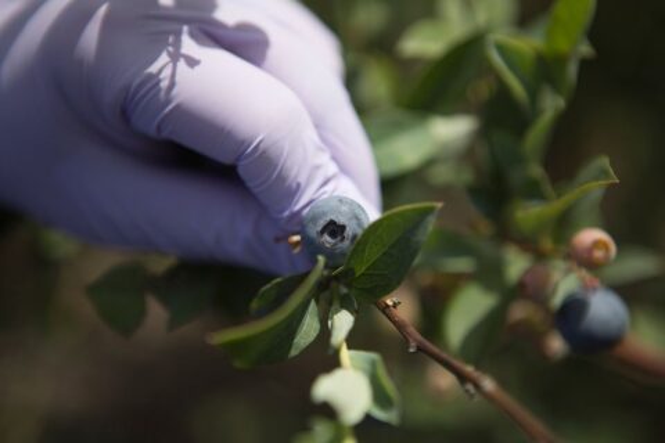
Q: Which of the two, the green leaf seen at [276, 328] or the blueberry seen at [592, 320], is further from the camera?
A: The blueberry, it's more distant.
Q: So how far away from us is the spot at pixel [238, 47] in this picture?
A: Around 30.1 centimeters.
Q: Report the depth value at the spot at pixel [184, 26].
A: 29.1 centimeters, roughly.
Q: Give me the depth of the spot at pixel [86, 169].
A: Around 31.8 centimeters.
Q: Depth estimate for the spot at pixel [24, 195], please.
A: Maybe 33.3 centimeters.
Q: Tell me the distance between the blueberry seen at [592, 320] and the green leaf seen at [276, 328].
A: ~8.2 centimeters
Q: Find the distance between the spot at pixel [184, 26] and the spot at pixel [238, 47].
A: Close to 1.5 centimeters.
